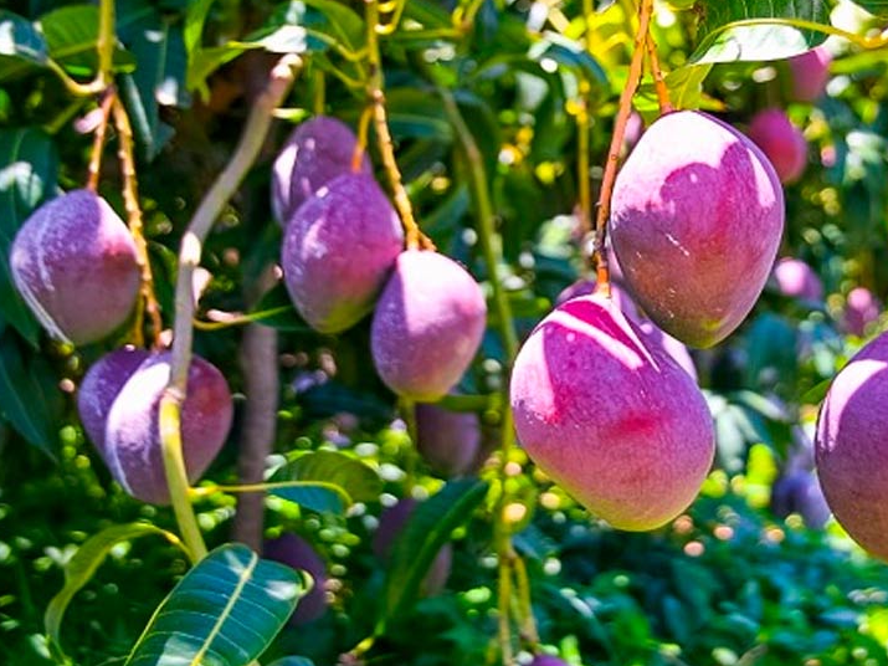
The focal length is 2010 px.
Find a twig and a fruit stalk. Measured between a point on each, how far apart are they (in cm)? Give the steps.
Twig: at (186, 292), depth ≈ 122.3 cm
Fruit stalk: at (511, 355), depth ≈ 139.1 cm
Difference in the image plane ≈ 19.2 cm
Depth difference = 139.1 − 122.3 = 16.8 cm
Straight-line distance = √(difference in the image plane² + depth difference²) = √(19.2² + 16.8²) = 25.5 cm
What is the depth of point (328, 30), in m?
1.267
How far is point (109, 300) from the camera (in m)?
1.215
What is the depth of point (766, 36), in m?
0.920
